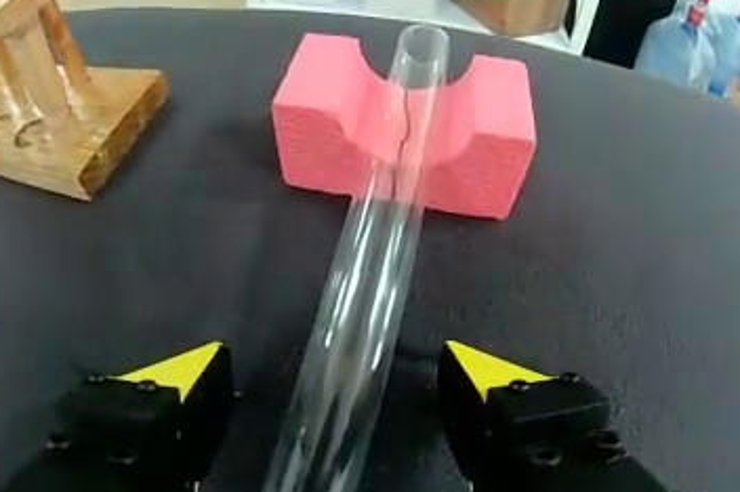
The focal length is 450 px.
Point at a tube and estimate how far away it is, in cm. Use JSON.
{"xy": [316, 467], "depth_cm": 9.1}
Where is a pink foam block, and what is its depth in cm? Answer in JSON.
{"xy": [329, 97], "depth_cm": 13.5}
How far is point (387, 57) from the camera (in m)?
0.213
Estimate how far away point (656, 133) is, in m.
0.183
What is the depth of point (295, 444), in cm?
9.5
